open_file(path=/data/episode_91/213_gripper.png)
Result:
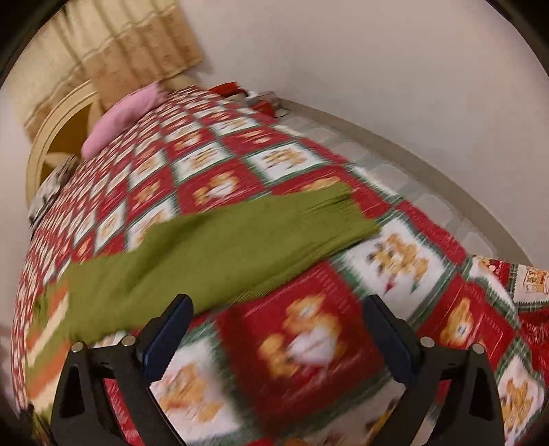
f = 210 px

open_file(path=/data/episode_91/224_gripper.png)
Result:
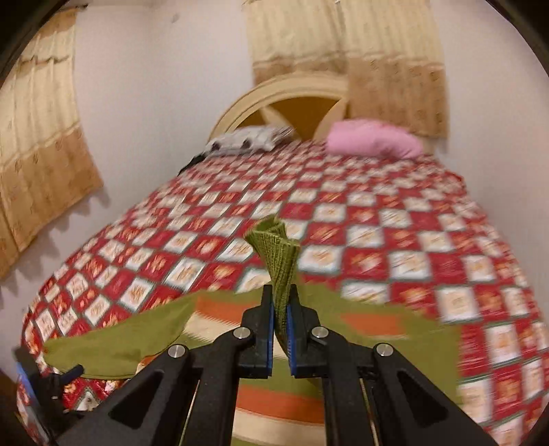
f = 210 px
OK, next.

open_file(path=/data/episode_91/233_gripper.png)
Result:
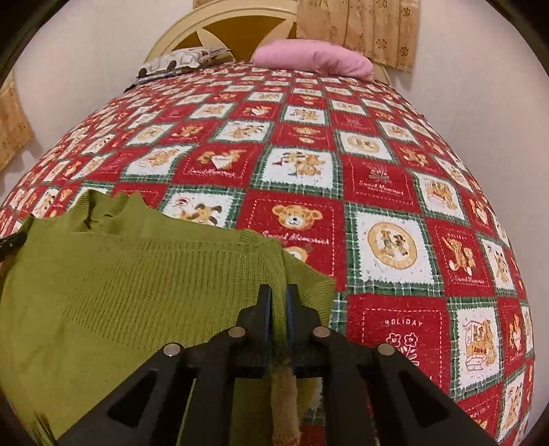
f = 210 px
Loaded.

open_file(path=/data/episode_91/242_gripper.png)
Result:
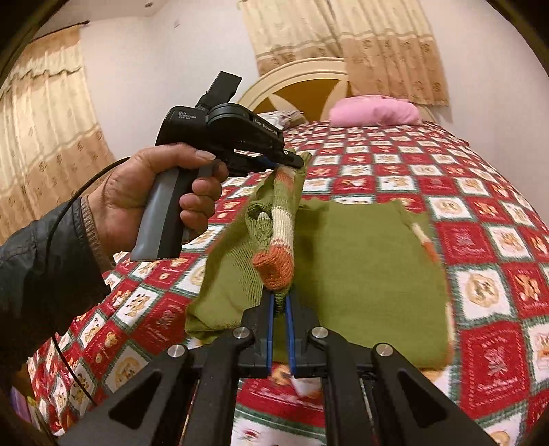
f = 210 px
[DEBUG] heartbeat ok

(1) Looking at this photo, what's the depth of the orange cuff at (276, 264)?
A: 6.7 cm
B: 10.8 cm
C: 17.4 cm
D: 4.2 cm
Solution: B: 10.8 cm
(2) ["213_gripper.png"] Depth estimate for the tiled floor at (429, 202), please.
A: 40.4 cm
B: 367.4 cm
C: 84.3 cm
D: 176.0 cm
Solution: C: 84.3 cm
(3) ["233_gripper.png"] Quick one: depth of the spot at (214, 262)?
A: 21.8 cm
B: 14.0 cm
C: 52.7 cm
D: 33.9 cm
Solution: B: 14.0 cm
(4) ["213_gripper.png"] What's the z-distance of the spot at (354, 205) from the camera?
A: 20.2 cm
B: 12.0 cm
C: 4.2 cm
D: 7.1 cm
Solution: A: 20.2 cm
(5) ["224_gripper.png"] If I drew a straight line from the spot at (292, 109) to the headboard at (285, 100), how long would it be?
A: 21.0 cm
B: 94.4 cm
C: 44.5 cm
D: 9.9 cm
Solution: D: 9.9 cm
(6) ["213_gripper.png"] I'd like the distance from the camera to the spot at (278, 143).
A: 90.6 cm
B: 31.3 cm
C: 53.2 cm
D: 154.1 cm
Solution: B: 31.3 cm
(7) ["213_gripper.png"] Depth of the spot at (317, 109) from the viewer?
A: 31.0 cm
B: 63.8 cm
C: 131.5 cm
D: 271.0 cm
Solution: C: 131.5 cm
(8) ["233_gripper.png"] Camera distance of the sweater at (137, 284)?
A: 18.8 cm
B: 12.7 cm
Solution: B: 12.7 cm
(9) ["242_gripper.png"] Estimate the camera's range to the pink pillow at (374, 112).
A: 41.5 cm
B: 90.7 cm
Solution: B: 90.7 cm
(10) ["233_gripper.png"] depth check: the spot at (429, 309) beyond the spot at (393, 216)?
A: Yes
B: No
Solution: B: No
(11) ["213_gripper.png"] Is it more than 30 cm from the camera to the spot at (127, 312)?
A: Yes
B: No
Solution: B: No
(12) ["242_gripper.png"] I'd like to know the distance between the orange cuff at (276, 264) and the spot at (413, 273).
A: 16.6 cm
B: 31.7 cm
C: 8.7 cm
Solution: A: 16.6 cm
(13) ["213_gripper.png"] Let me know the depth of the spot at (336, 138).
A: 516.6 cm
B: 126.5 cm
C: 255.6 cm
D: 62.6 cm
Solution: B: 126.5 cm
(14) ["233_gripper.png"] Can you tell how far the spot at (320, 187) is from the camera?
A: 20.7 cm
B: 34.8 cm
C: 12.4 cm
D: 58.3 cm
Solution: A: 20.7 cm
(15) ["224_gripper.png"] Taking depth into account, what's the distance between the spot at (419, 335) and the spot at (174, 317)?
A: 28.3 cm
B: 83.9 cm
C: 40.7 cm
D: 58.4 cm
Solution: C: 40.7 cm
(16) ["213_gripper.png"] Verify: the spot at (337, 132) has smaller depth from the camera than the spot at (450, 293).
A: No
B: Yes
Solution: A: No
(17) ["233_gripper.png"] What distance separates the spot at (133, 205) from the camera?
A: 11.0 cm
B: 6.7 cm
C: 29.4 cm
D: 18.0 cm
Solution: D: 18.0 cm
